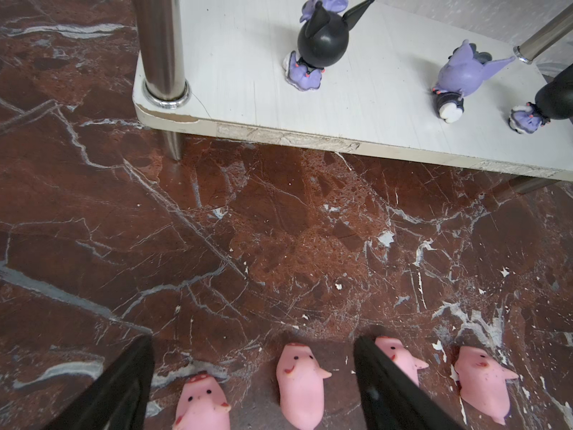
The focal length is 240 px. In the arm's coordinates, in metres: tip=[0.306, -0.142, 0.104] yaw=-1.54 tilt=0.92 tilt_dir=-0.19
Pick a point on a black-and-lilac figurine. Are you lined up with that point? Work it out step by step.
Black-and-lilac figurine: pixel (471, 66)
Going straight down, the gripper lands at: (221, 340)
Offset right in the picture ~ 0.194 m
Offset up in the picture ~ 0.203 m
Picture right, in the arm's axes = (cos(yaw), sin(yaw)) = (cos(-1.54), sin(-1.54)) = (0.031, -1.000)
Picture up, in the arm's axes = (-sin(yaw), cos(yaw)) = (1.000, 0.031)
Move = offset right * picture right + offset up * picture up = 0.194 * (0.031, -1.000) + 0.203 * (1.000, 0.031) = (0.209, -0.188) m
New position = tip + move = (0.306, -0.142) + (0.209, -0.188) = (0.515, -0.330) m
Distance to move = sqrt(0.209**2 + (-0.188)**2) = 0.281 m
Lined up (within 0.02 m)? 0.281 >= 0.02, so no
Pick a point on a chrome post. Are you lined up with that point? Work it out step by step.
Chrome post: pixel (165, 88)
Going straight down, the gripper lands at: (221, 340)
Offset right in the picture ~ -0.053 m
Offset up in the picture ~ 0.135 m
Picture right, in the arm's axes = (cos(yaw), sin(yaw)) = (cos(-1.54), sin(-1.54)) = (0.031, -1.000)
Picture up, in the arm's axes = (-sin(yaw), cos(yaw)) = (1.000, 0.031)
Move = offset right * picture right + offset up * picture up = -0.053 * (0.031, -1.000) + 0.135 * (1.000, 0.031) = (0.133, 0.057) m
New position = tip + move = (0.306, -0.142) + (0.133, 0.057) = (0.439, -0.085) m
Distance to move = sqrt(0.133**2 + 0.057**2) = 0.145 m
Lined up (within 0.02 m)? 0.145 >= 0.02, so no
